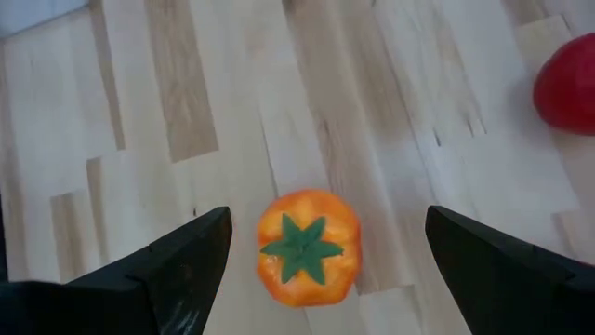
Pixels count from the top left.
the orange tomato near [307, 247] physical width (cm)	7
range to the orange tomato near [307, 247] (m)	0.19
